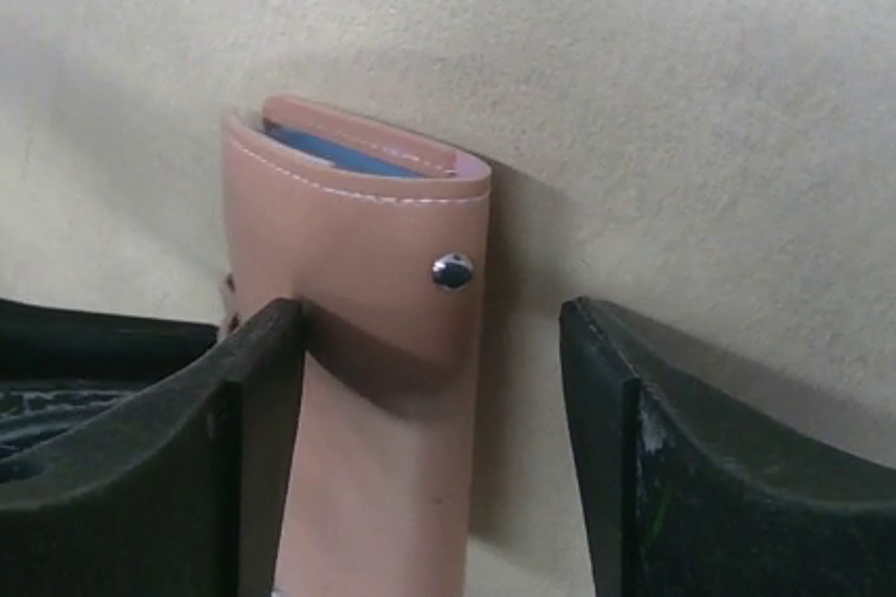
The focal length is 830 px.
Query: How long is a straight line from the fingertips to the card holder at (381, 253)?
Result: 1.6 centimetres
